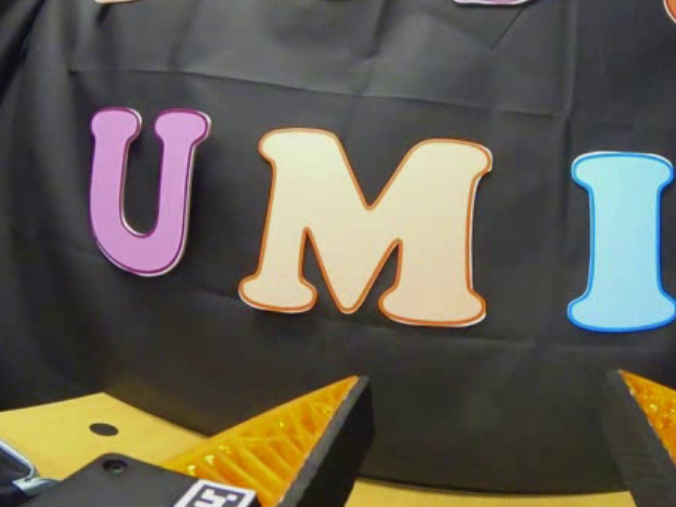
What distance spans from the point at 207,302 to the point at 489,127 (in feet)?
1.77

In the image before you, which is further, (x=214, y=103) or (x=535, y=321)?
(x=214, y=103)

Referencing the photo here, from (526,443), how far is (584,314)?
0.25 meters

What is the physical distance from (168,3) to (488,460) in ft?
3.60

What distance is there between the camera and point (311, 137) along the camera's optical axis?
0.71m

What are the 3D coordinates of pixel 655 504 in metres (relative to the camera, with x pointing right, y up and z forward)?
(0.067, -0.075, 0.083)

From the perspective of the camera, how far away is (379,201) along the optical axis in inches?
27.16

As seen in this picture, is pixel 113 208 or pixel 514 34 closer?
pixel 514 34

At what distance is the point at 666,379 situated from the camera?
583mm

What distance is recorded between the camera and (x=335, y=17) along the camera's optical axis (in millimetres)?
738

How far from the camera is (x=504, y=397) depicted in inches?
25.30

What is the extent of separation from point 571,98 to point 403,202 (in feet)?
1.07

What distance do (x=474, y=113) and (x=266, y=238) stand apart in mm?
384

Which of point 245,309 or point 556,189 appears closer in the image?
point 556,189

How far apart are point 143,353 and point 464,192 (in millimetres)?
633

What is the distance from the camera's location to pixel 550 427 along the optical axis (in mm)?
628

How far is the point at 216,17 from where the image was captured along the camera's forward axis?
79.0 cm

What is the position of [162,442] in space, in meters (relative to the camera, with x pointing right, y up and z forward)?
(-0.342, -0.389, 0.764)

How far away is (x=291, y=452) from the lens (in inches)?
4.82

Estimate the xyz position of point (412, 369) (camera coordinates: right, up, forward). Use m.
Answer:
(0.097, -0.192, 0.674)

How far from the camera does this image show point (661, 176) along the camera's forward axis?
59.2cm
